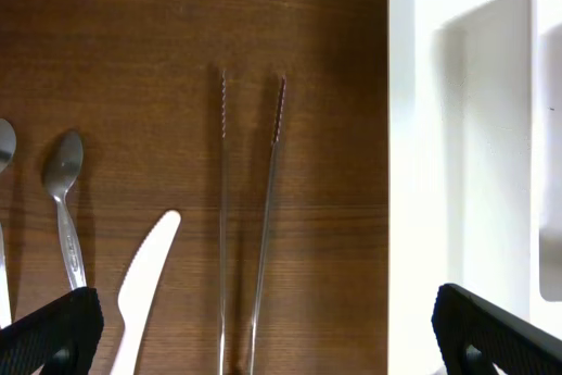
Query: What's the fingertip-to-target distance if the target is the metal spoon located at (63, 167)? Roughly is fine. Reply in plain English.
Result: Measured from the fingertips, the metal spoon located at (63, 167) is 8 in away.
Query: What's the fingertip-to-target distance if the target is the white knife located at (140, 283)? Roughly is fine. Reply in plain English.
Result: Measured from the fingertips, the white knife located at (140, 283) is 7 in away.
Query: What's the fingertip-to-target distance if the target is the thin shiny metal utensil located at (282, 91)? Roughly is fine. Reply in plain English.
Result: Measured from the fingertips, the thin shiny metal utensil located at (282, 91) is 7 in away.
